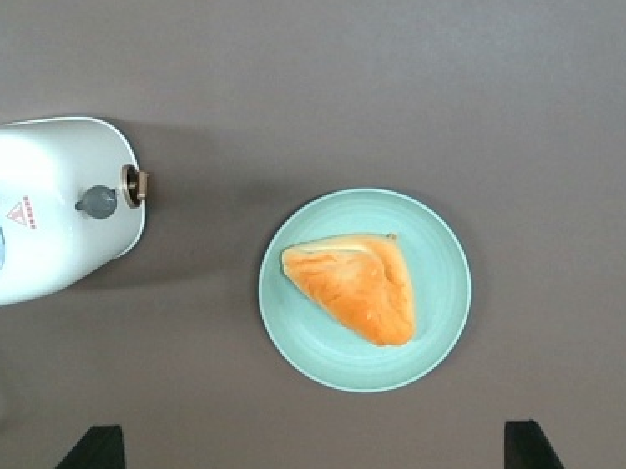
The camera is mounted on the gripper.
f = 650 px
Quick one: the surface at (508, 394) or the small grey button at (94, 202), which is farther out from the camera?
The surface at (508, 394).

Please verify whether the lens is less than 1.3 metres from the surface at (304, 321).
Yep.

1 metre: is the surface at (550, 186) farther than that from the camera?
Nope.

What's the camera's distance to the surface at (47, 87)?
0.62 metres.

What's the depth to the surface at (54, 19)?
0.60 metres.

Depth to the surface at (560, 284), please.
0.62 metres.

